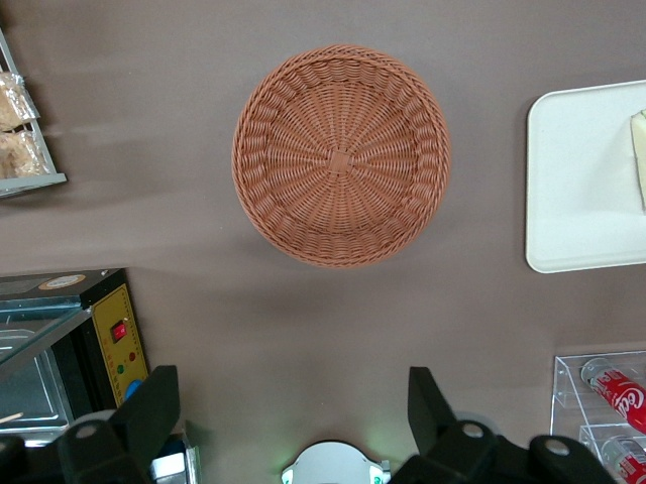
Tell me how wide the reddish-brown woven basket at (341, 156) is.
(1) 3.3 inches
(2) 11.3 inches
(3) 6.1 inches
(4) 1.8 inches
(2) 11.3 inches

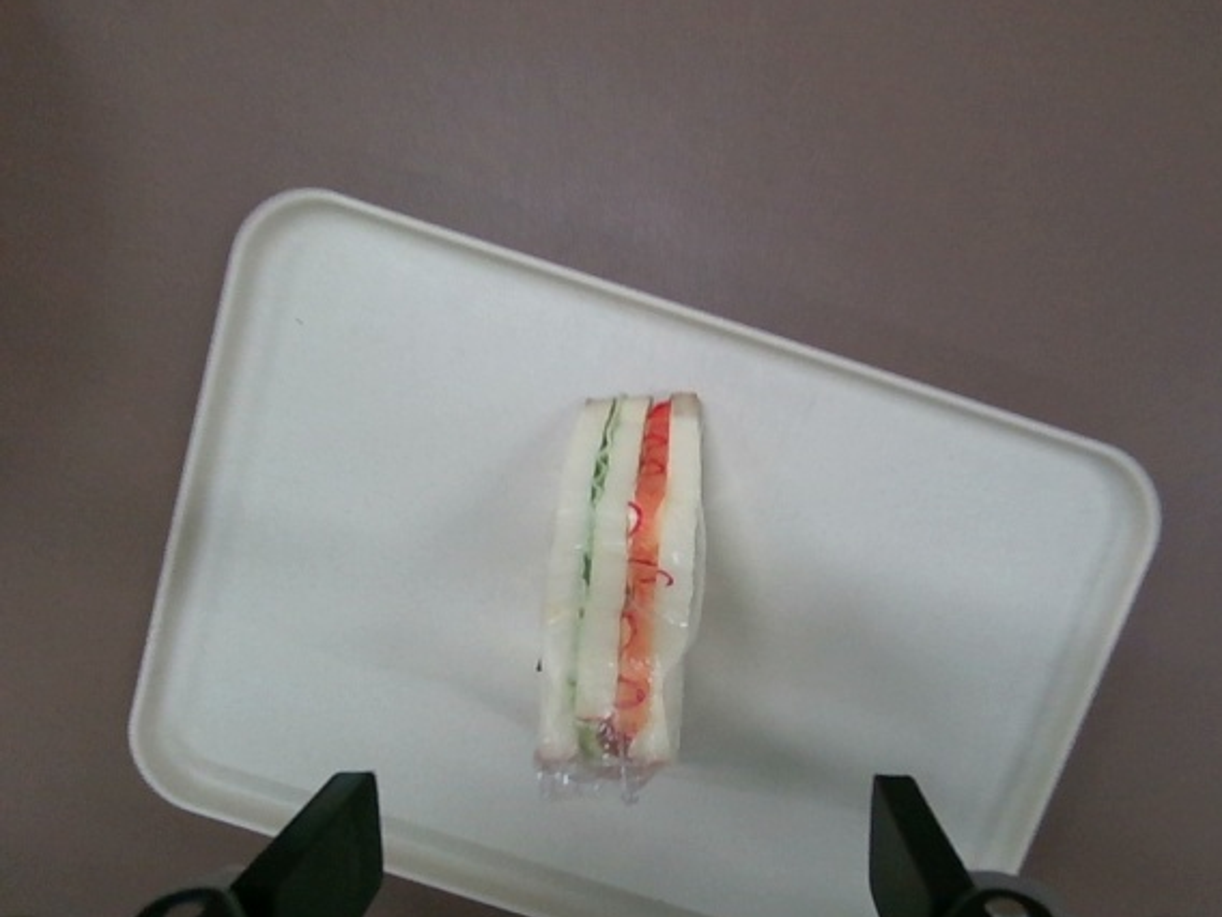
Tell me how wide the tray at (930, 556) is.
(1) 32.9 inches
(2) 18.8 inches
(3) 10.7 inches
(3) 10.7 inches

